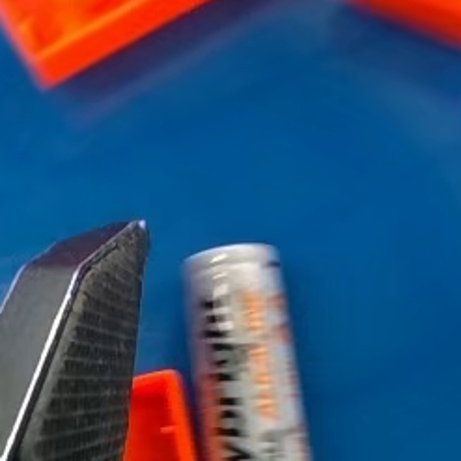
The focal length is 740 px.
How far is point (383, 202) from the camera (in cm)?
13.9
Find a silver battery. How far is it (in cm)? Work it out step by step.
Location: (243, 361)
Edges: (204, 434), (302, 420)
Apparent size = sqrt((302 - 204)^2 + (434 - 420)^2) = 99 px
Physical size ≈ 1.6 cm
Distance from the camera = focal length * physical size / apparent size = 740 * 1.6 / 99 = 12.0 cm
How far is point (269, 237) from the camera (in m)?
0.137
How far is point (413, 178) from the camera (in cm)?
14.1
